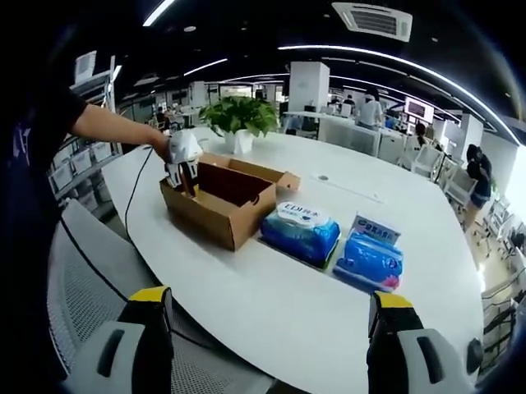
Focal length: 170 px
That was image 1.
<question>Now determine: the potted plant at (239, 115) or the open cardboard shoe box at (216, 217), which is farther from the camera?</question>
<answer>the potted plant</answer>
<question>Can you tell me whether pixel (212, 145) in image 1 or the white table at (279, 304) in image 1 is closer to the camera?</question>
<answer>the white table at (279, 304) in image 1</answer>
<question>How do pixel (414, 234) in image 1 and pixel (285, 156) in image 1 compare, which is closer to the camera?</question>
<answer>pixel (414, 234) in image 1</answer>
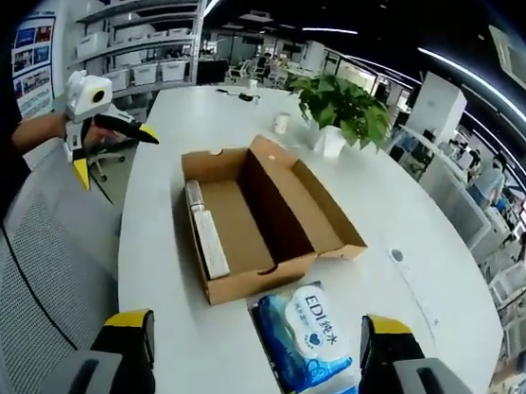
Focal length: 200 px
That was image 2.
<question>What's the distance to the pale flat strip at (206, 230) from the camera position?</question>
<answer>28.5 centimetres</answer>
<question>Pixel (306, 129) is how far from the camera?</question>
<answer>89.8 centimetres</answer>
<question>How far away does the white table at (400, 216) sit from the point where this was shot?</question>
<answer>54.2 centimetres</answer>
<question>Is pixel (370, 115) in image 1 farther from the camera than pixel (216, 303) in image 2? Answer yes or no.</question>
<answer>yes</answer>
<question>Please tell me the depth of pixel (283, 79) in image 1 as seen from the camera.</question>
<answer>473.5 centimetres</answer>
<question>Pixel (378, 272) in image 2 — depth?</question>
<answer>35.8 centimetres</answer>
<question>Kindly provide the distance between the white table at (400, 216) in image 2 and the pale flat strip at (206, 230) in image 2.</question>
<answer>59.3 centimetres</answer>
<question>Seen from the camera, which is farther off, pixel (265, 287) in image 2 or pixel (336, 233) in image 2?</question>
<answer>pixel (336, 233) in image 2</answer>
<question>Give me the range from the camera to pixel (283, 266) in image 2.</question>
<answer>23.9 centimetres</answer>
